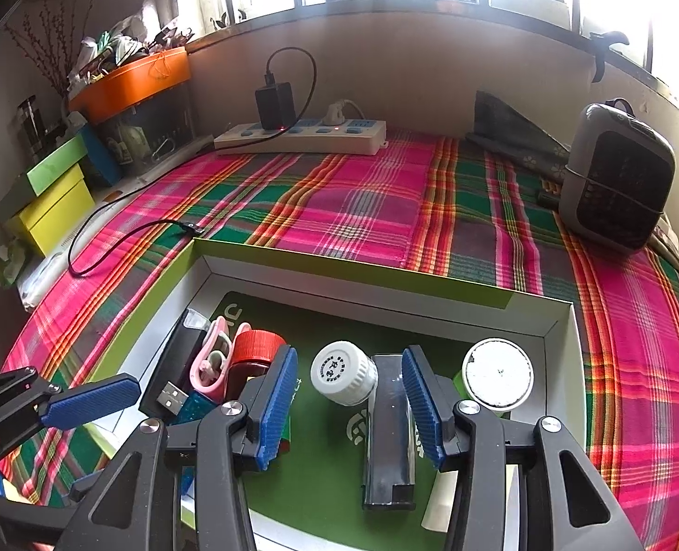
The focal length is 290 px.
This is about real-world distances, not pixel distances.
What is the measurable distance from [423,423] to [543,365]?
3.98 inches

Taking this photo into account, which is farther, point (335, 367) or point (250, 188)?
point (250, 188)

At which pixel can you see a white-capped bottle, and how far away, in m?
(344, 374), 0.118 m

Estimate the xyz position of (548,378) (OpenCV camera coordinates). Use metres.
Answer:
(0.116, 0.057, 0.120)

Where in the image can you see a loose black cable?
[129,235]

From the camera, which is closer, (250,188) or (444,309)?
(444,309)

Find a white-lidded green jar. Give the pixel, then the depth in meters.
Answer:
(498, 379), 0.100 meters

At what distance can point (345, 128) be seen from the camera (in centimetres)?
34.1

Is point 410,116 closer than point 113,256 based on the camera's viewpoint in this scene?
No

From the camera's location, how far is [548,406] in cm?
11.0

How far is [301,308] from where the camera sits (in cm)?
17.7

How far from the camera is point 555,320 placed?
0.411ft

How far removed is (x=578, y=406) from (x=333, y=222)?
21.5cm

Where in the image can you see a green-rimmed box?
[349,272]

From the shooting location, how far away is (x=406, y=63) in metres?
0.32

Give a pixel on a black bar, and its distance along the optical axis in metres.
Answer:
(391, 434), 0.110 metres

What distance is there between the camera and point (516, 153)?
0.30 m

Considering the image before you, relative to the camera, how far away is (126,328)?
0.442 ft

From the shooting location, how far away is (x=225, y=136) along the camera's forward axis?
1.276 feet

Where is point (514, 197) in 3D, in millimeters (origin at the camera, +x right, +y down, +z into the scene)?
(184, -84, 254)

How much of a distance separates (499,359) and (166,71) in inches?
24.01

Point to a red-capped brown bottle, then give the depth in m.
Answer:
(256, 355), 0.123 m

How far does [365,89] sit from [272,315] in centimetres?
37.1
